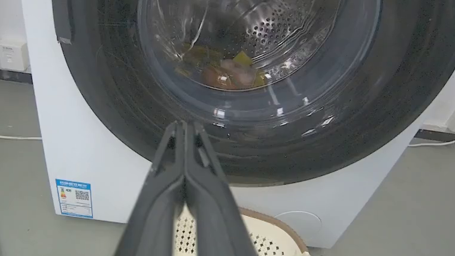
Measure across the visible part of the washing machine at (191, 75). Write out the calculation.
True span ~ 56.2 cm
Opposite edges: (32, 75), (450, 75)
Span in pixels = 450 - 32 = 418 px
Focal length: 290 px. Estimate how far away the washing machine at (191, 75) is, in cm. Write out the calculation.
Depth = focal length * true span / span in pixels = 290 * 56.2 / 418 = 39.0 cm
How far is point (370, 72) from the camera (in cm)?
37.8
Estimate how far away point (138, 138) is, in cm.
44.8
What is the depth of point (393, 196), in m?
0.846
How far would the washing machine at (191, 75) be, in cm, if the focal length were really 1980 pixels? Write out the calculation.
Depth = focal length * true span / span in pixels = 1980 * 56.2 / 418 = 266.2 cm
